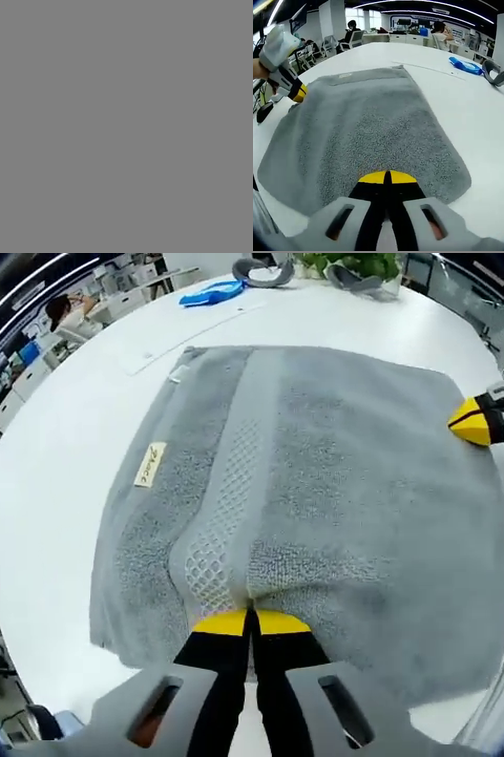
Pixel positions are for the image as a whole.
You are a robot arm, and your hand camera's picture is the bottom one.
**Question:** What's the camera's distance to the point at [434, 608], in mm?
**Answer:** 96 millimetres

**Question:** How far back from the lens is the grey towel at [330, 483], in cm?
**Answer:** 13.6 centimetres

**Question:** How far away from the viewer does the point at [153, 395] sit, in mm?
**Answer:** 214 millimetres

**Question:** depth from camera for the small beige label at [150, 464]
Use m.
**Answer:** 0.157 metres

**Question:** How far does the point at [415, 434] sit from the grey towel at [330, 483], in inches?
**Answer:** 3.9 inches

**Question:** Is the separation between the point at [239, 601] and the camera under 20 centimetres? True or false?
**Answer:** true

